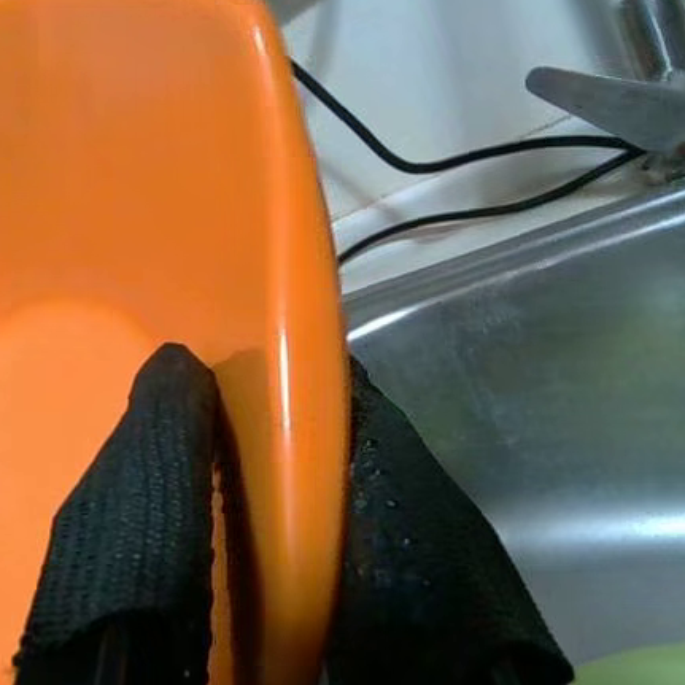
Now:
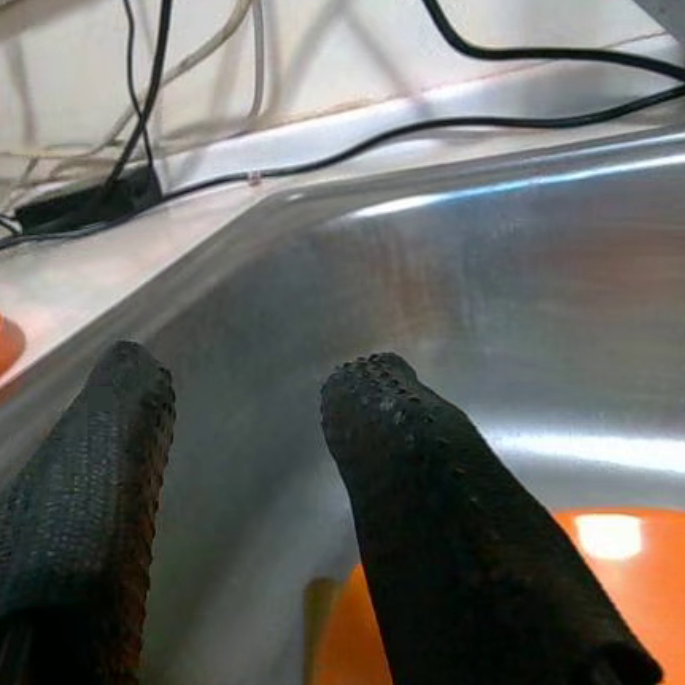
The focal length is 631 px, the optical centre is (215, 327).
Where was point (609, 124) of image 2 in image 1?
[566, 201]
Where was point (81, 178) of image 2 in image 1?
hidden
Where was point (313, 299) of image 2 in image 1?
hidden
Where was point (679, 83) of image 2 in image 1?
[617, 152]
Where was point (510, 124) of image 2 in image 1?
[474, 215]
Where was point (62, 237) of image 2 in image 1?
hidden
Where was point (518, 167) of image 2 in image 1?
[490, 263]
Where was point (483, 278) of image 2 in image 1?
[486, 373]
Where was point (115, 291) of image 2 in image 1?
hidden
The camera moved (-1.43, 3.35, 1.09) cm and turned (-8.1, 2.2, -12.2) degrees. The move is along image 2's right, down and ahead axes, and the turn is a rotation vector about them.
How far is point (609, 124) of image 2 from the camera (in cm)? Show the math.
In image 1: (566, 201)
Lens distortion: small
Corrected for the turn = (566, 201) rotated by (8.1, -2.2, 12.2) degrees = (573, 186)
Disparity in y = 186 − 124 = 62 px
Pixels from centre = 186 − 327 = -141 px
Depth = (focal length × move down − pixels from centre × move ahead) ÷ disparity = (631 × 3.35 − (-141) × 1.09) ÷ 62 = (2113.85 − (-153.69)) ÷ 62 = 2267.54 ÷ 62 = 36.6 cm
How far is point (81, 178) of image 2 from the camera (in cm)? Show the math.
In image 1: hidden, so can't triangulate
Depth ≈ 62.6 cm
